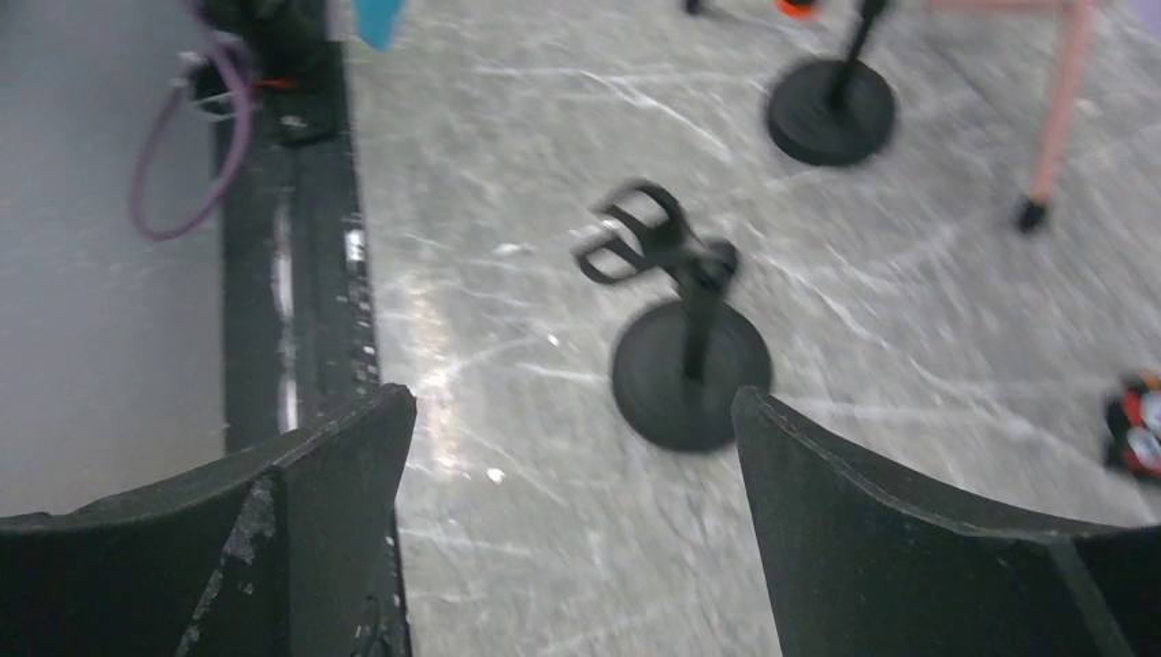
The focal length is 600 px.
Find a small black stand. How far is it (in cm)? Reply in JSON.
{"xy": [833, 101], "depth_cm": 48.5}
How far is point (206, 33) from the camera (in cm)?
58.8
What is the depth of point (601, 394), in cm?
43.3
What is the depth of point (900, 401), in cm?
41.7
